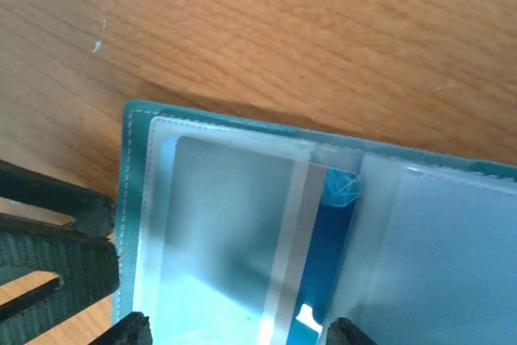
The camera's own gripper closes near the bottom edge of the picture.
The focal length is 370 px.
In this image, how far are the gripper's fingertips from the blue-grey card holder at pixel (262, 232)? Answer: 2.7 cm
